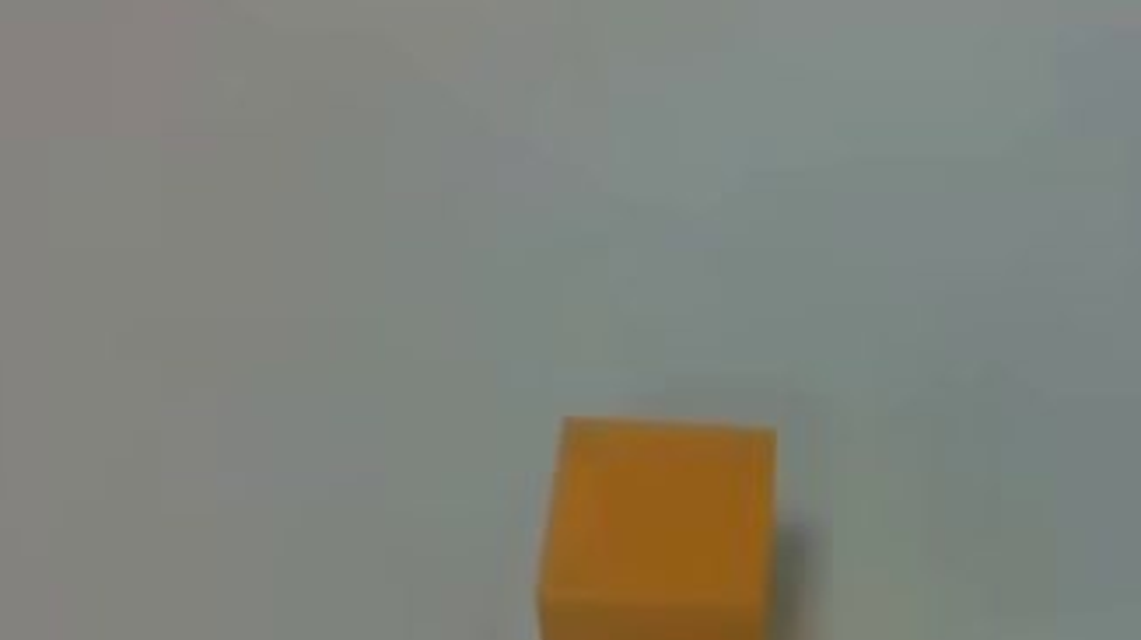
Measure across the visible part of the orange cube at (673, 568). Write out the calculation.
True span ~ 4.1 cm
Edge pixels: (540, 563), (775, 572)
Span in pixels = sqrt((775 - 540)**2 + (572 - 563)**2) = 235 px
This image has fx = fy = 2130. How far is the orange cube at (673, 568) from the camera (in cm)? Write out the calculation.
Distance = focal length * true span / span in pixels = 2130 * 4.1 / 235 = 37.2 cm
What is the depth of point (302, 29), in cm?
51.1
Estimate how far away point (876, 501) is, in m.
0.43
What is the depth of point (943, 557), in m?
0.43
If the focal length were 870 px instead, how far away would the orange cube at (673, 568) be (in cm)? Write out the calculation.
Distance = focal length * true span / span in pixels = 870 * 4.1 / 235 = 15.2 cm
